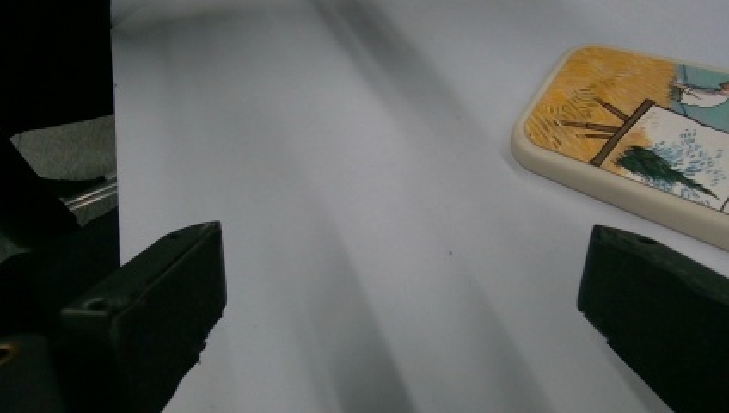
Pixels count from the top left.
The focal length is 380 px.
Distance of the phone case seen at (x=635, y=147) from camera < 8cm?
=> no
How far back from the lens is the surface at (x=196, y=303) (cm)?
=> 7.6cm
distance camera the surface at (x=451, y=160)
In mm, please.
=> 171mm
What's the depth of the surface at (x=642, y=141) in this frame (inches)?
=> 5.7in
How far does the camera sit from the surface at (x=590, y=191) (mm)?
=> 147mm
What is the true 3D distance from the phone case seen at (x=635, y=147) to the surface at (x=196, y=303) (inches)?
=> 6.3in
